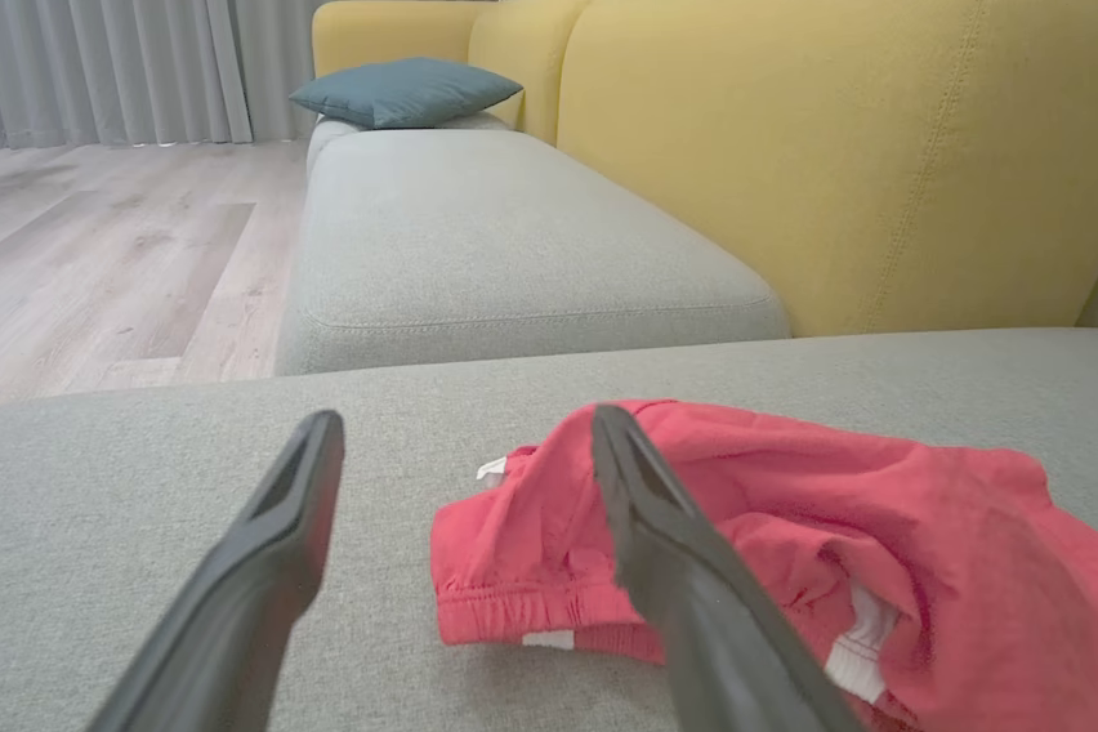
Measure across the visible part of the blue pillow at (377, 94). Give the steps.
Real span ≈ 65.1 cm
Endpoints: (292, 100), (519, 86)
Apparent span = sqrt((519 - 292)^2 + (100 - 86)^2) = 227 px
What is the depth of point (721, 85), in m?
0.878
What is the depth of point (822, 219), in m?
0.697
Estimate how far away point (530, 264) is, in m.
0.698
